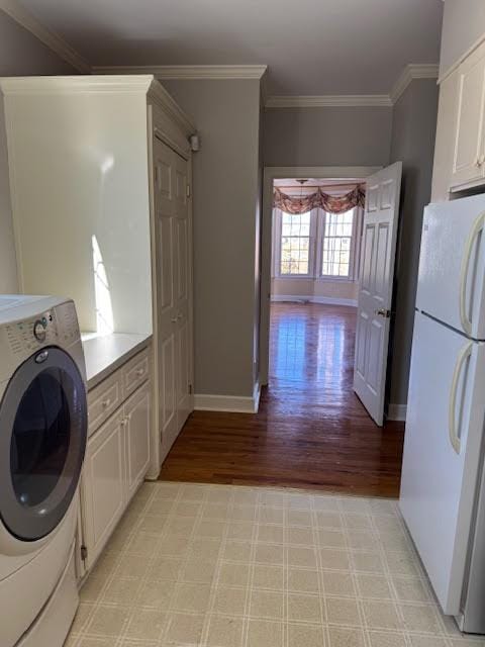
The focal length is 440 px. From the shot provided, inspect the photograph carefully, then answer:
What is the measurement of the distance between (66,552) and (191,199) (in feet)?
8.80

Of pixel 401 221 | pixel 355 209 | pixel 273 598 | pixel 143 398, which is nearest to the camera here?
pixel 273 598

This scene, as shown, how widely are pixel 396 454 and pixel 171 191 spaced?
7.85ft

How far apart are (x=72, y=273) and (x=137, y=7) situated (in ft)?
5.08

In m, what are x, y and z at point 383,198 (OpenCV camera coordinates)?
(1.15, -1.02, 3.62)

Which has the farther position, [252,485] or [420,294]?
[252,485]

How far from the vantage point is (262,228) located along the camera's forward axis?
166 inches

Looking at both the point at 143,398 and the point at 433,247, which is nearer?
the point at 433,247

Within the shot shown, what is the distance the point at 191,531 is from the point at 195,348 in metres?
1.75

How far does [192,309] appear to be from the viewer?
370cm

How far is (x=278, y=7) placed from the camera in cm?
245

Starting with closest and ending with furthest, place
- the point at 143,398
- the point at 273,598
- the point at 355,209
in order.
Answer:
the point at 273,598, the point at 143,398, the point at 355,209

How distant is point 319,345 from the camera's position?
20.7 feet

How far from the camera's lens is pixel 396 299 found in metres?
3.67

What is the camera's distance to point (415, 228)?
3508mm

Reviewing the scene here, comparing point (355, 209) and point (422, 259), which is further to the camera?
point (355, 209)

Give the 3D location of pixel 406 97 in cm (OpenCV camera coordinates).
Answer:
(128, -177, 346)

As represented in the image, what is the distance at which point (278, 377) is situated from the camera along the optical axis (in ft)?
15.9

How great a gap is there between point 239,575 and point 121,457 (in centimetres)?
77

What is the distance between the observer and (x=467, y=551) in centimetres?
163

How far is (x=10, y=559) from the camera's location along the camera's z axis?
47.1 inches

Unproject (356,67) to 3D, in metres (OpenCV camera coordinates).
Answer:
(0.83, -1.87, 3.24)

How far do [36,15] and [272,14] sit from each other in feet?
4.48
